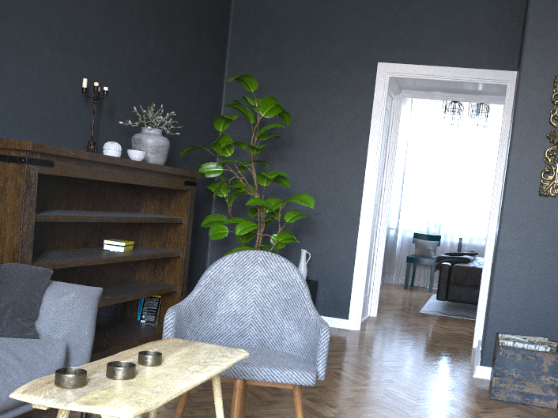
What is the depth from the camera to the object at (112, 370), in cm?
178.9
